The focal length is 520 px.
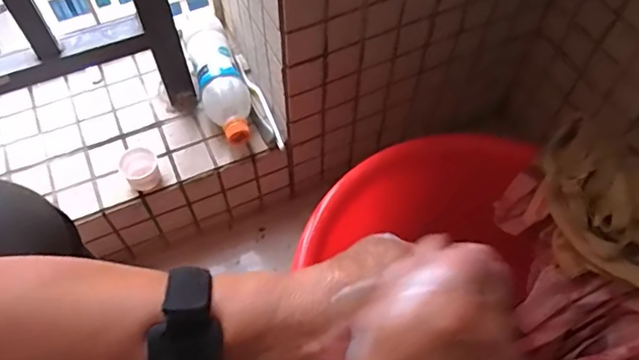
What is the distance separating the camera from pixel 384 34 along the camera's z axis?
612 mm

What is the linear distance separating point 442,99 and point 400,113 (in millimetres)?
80

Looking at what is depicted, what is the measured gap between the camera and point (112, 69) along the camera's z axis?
75.9 centimetres

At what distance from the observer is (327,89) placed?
0.642 m

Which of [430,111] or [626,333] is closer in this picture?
[626,333]

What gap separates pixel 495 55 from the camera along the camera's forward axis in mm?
760

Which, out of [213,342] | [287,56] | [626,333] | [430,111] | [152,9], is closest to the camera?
[213,342]

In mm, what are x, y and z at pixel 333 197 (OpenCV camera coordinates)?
(12, 16, 470)

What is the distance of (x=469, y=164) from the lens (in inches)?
20.12

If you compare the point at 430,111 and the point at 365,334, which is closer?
the point at 365,334

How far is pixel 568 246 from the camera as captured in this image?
47.3 centimetres

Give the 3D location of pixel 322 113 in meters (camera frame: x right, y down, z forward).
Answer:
(0.004, -0.087, 0.679)

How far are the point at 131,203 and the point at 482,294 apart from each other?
1.679ft

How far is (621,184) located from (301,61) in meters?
0.340

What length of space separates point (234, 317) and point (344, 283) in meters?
0.060

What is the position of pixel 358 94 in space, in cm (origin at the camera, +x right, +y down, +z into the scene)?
(5.1, -11.3, 68.2)

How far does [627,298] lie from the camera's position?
0.457 m

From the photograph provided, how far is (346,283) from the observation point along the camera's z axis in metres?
0.275

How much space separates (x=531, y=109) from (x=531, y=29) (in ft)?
0.440

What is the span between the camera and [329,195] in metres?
0.472

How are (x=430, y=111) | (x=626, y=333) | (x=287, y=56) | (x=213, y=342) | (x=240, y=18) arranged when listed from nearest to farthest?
(x=213, y=342), (x=626, y=333), (x=287, y=56), (x=240, y=18), (x=430, y=111)

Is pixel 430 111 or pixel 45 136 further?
pixel 430 111

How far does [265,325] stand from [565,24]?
634mm
